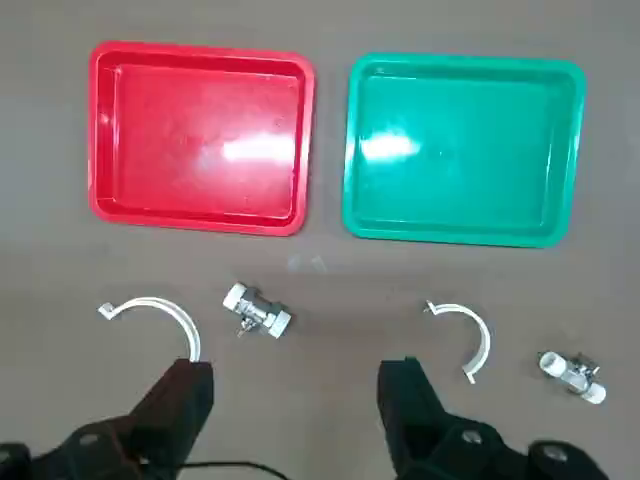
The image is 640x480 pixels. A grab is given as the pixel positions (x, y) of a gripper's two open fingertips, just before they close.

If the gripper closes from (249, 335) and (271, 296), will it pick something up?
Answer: Yes

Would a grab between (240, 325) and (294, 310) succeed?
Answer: Yes

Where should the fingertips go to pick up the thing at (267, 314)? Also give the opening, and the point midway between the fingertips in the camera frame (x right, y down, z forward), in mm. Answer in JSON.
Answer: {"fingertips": [[242, 334], [268, 293]], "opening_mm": 79, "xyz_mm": [-106, 109, 608]}

